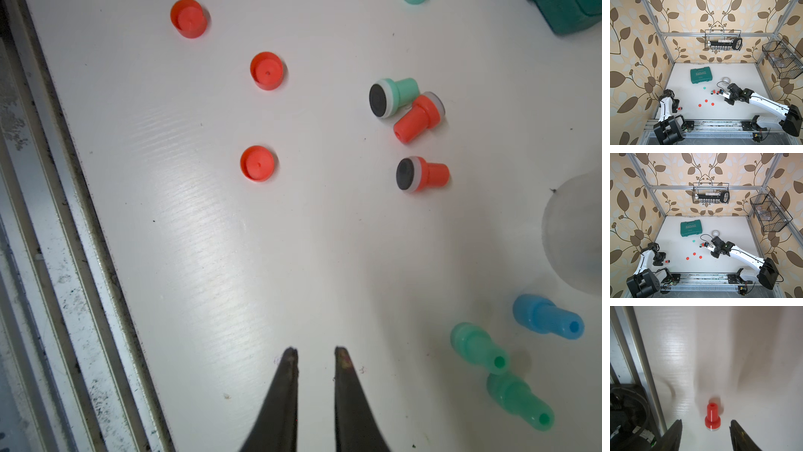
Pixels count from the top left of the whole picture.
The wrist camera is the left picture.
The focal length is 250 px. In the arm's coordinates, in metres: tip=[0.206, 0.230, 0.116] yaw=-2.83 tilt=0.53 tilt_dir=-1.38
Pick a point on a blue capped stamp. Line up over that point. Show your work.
Blue capped stamp: pixel (546, 317)
Spot straight below the gripper: (307, 298)
Gap right in the picture ≈ 0.175 m
Gap up in the picture ≈ -0.009 m
Picture right, in the arm's axes = (cos(yaw), sin(yaw)) = (cos(-2.83), sin(-2.83)) = (-0.952, -0.307)
Picture up, in the arm's axes = (-sin(yaw), cos(yaw)) = (0.307, -0.952)
Move = gap right · picture right + gap up · picture up = 0.175 · (-0.952, -0.307) + (-0.009) · (0.307, -0.952) = (-0.169, -0.045) m
New position = tip + move = (0.206, 0.230) + (-0.169, -0.045) = (0.037, 0.185) m
Length of the move = √((-0.169)² + (-0.045)²) = 0.175 m
Lined up to begin with (within 0.02 m)? 0.175 ≥ 0.02, so no
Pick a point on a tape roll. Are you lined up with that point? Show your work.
Tape roll: pixel (589, 231)
Spot straight below the gripper: (307, 298)
Gap right in the picture ≈ 0.199 m
Gap up in the picture ≈ 0.050 m
Picture right, in the arm's axes = (cos(yaw), sin(yaw)) = (cos(-2.83), sin(-2.83)) = (-0.952, -0.307)
Picture up, in the arm's axes = (-sin(yaw), cos(yaw)) = (0.307, -0.952)
Move = gap right · picture right + gap up · picture up = 0.199 · (-0.952, -0.307) + 0.050 · (0.307, -0.952) = (-0.174, -0.109) m
New position = tip + move = (0.206, 0.230) + (-0.174, -0.109) = (0.032, 0.121) m
Length of the move = √((-0.174)² + (-0.109)²) = 0.205 m
Lined up (within 0.02 m)? 0.205 ≥ 0.02, so no
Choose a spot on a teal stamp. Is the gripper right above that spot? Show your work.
Teal stamp: pixel (393, 96)
Spot straight below the gripper: (307, 298)
Gap right in the picture ≈ 0.064 m
Gap up in the picture ≈ 0.145 m
Picture right, in the arm's axes = (cos(yaw), sin(yaw)) = (cos(-2.83), sin(-2.83)) = (-0.952, -0.307)
Picture up, in the arm's axes = (-sin(yaw), cos(yaw)) = (0.307, -0.952)
Move = gap right · picture right + gap up · picture up = 0.064 · (-0.952, -0.307) + 0.145 · (0.307, -0.952) = (-0.016, -0.158) m
New position = tip + move = (0.206, 0.230) + (-0.016, -0.158) = (0.190, 0.072) m
Length of the move = √((-0.016)² + (-0.158)²) = 0.159 m
Lined up (within 0.02 m)? 0.159 ≥ 0.02, so no
